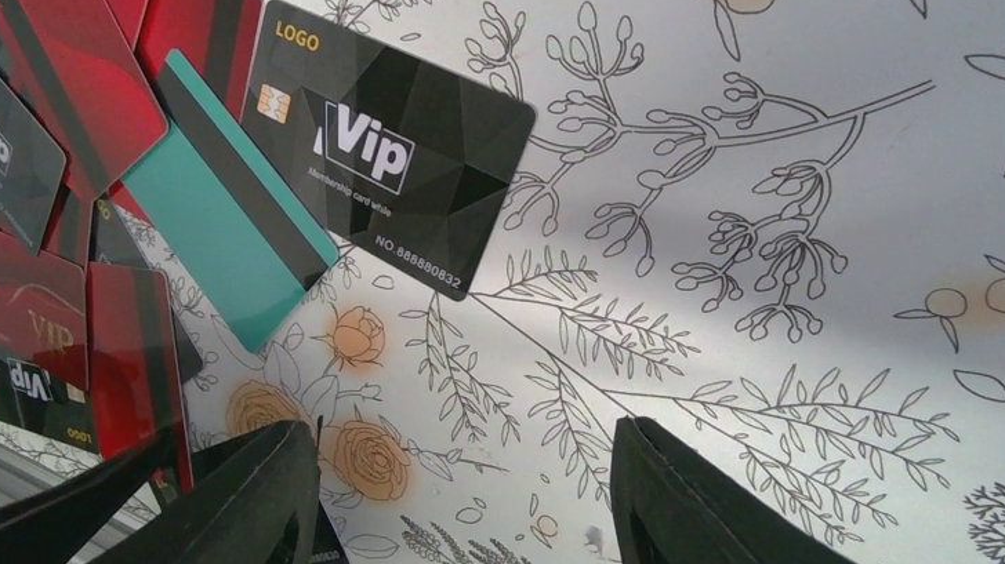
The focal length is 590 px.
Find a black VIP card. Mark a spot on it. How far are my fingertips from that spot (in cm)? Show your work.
Where the fingertips would meet: pixel (471, 450), depth ≈ 9.5 cm
Black VIP card: pixel (389, 138), depth ≈ 15.5 cm
Forward = object depth − fingertip depth = 15.5 − 9.5 = 6.0 cm
Right of the fingertips ≈ -2.0 cm
Down from the fingertips ≈ -6.0 cm
Straight-line distance = √(forward² + right² + down²) = √(6.0² + (-2.0)² + (-6.0)²) = 8.7 cm
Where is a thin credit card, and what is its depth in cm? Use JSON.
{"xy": [202, 182], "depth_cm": 18.8}
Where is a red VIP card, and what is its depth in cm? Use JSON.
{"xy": [80, 82], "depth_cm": 20.0}
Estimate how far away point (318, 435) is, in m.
0.19
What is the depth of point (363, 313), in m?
0.17
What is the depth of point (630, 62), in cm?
12.7
